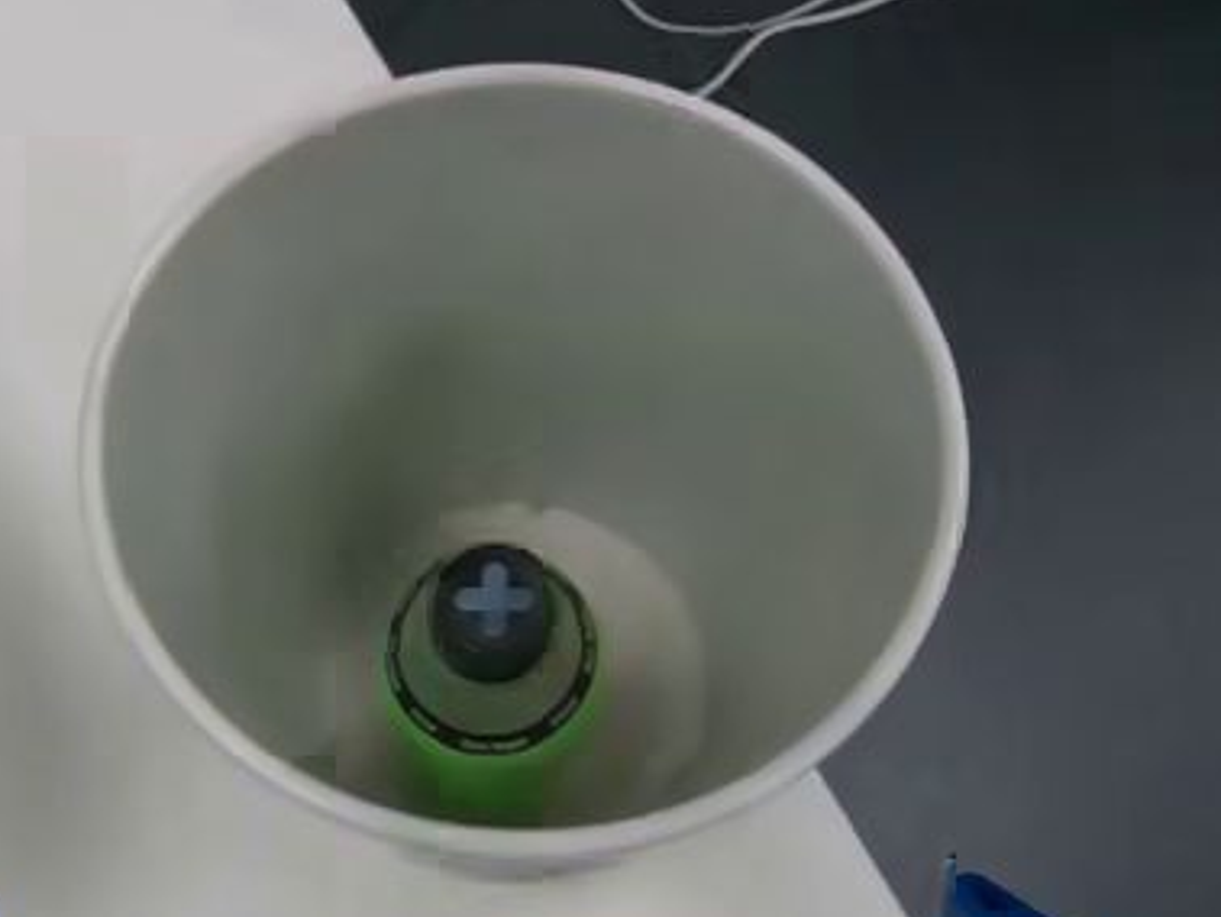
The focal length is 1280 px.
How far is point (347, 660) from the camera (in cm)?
50.7
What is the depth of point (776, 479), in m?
0.41
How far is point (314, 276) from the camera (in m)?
0.37
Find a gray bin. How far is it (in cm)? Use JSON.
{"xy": [230, 353], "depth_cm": 36.5}
